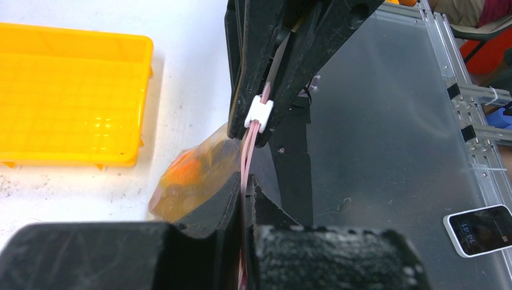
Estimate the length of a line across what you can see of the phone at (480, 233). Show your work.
Physical span ≈ 7.9 cm
Opposite edges: (475, 209), (485, 254)
Span in the image = √((485 - 475)² + (254 - 209)²) = 46 px
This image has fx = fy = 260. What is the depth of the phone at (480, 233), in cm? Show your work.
Depth = focal length × physical span / span in the image = 260 × 7.9 / 46 = 44.7 cm
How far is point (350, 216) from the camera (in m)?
0.462
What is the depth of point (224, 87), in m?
0.533
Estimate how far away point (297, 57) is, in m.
0.115
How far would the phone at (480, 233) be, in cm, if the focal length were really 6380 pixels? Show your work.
Depth = focal length × physical span / span in the image = 6380 × 7.9 / 46 = 1095.7 cm
